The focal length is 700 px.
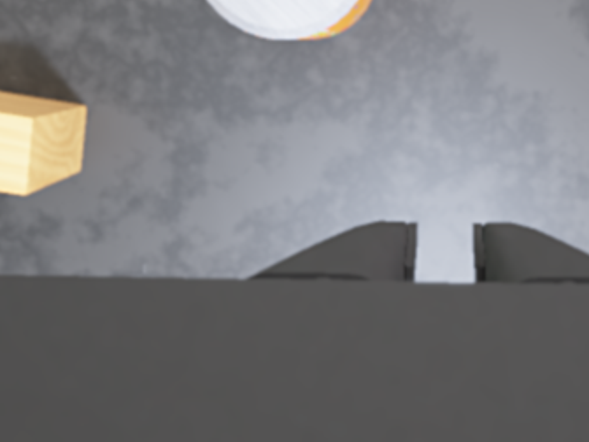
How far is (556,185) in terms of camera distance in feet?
1.284

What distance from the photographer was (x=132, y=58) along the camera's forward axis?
40.6 cm

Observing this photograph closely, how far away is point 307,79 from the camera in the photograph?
0.396 meters

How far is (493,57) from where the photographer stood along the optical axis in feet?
1.239

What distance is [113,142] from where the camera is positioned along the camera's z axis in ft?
1.380
